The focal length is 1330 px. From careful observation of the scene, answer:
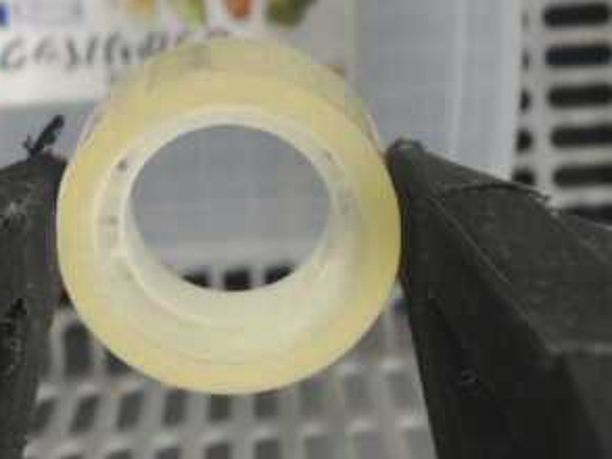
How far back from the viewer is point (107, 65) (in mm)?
378

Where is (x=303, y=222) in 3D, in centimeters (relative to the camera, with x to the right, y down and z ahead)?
(-0.1, -0.2, 38.9)

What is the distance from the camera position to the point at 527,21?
45.8 cm

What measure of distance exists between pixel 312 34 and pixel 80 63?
6.7 centimetres

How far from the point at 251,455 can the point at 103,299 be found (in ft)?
0.87

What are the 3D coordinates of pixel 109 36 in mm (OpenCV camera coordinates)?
(-56, -55, 376)

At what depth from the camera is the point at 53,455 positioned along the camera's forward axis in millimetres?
432

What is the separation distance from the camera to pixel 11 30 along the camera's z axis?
37.5cm

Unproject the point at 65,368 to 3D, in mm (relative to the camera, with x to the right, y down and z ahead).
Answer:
(-82, 48, 458)

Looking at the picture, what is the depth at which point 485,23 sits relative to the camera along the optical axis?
380 mm

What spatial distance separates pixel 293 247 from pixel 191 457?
7.9cm

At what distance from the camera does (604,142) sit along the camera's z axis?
470 millimetres

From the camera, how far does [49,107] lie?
14.96 inches

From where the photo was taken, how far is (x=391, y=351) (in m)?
0.45

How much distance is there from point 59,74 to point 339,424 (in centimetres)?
14.0

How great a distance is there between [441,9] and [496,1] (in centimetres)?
1.6

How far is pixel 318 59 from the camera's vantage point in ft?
1.24

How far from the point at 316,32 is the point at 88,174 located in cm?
23.0
